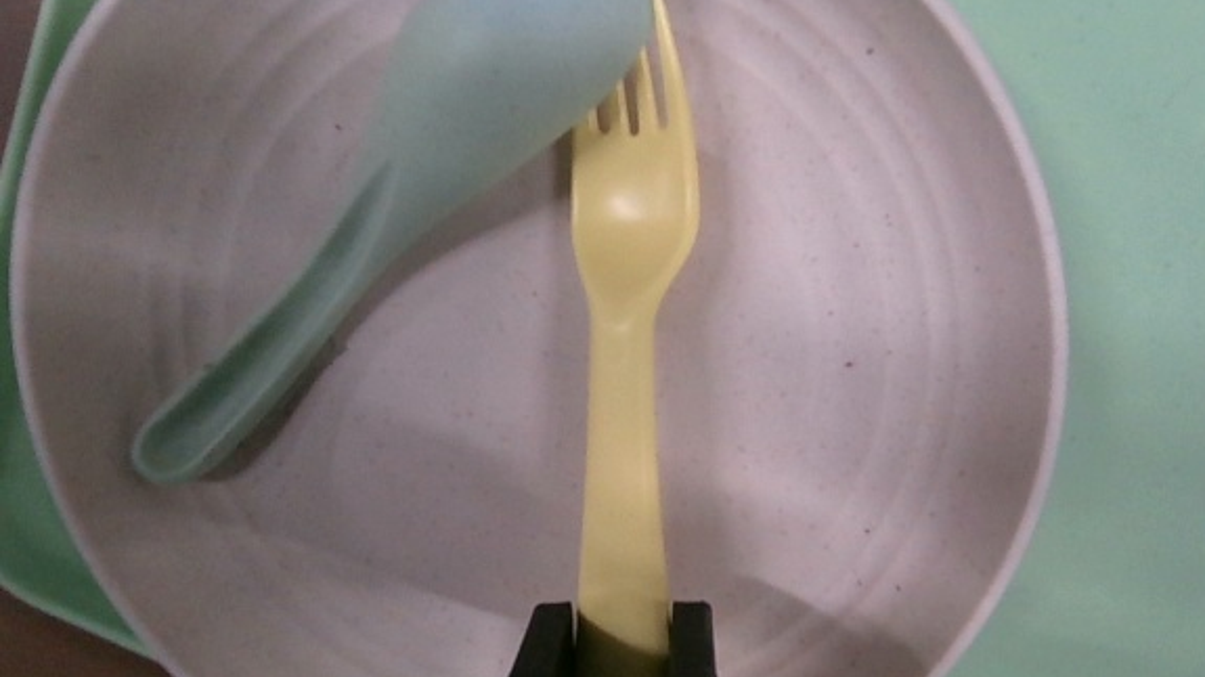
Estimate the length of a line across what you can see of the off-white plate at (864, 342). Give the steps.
Physical size ≈ 20.3 cm
Edges: (16, 305), (1059, 265)
Size in the image = sqrt((1059 - 16)^2 + (305 - 265)^2) = 1044 px
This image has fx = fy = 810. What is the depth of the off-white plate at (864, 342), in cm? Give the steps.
Depth = focal length * physical size / size in the image = 810 * 20.3 / 1044 = 15.8 cm
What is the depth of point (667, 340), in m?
0.171
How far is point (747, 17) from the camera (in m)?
0.157
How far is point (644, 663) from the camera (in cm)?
15.0
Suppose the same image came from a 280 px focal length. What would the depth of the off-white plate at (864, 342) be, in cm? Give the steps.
Depth = focal length * physical size / size in the image = 280 * 20.3 / 1044 = 5.4 cm
